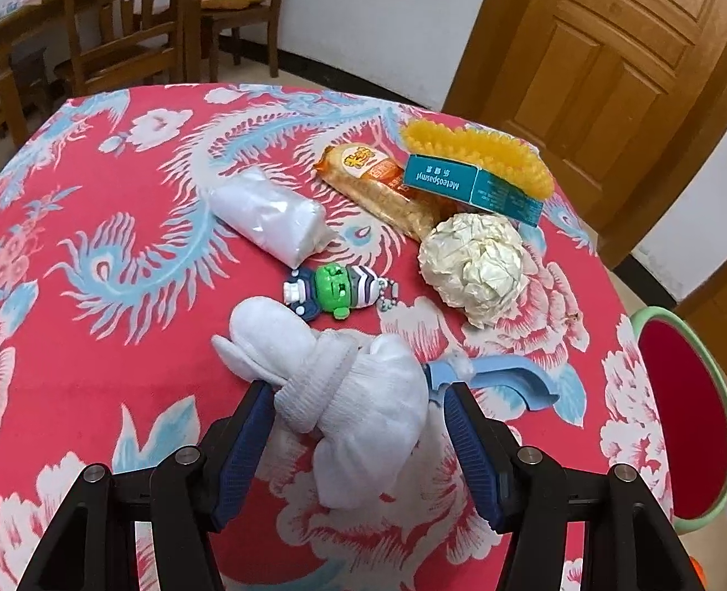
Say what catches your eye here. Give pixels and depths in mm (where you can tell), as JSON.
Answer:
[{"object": "snack wrapper", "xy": [381, 185], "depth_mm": 199}, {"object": "knotted white sock", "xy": [347, 391], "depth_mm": 111}, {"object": "white packet", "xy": [270, 217], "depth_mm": 156}, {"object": "teal box", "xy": [472, 188], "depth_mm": 156}, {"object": "desk", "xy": [66, 336]}, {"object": "crumpled paper ball", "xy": [475, 263], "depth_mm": 151}]

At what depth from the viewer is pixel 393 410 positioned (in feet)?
0.37

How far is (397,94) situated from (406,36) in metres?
0.29

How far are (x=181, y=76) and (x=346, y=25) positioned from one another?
0.83m

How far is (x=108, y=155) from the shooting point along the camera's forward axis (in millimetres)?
201

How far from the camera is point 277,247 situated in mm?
158

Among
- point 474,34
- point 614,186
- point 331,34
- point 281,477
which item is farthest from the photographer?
point 331,34

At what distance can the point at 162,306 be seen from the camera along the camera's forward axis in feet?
0.48

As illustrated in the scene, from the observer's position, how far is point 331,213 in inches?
8.11

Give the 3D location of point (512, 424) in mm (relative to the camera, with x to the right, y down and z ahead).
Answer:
(74, 64, 151)

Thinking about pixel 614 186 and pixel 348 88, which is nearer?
pixel 614 186

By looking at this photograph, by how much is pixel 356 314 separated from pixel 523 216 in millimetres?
122

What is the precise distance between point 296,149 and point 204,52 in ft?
4.97

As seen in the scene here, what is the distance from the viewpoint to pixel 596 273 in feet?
0.79

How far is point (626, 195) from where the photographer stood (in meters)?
1.13

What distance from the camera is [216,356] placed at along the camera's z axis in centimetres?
14.1

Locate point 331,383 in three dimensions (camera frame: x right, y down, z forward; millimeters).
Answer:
(-11, 29, 110)

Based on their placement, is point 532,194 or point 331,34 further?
point 331,34
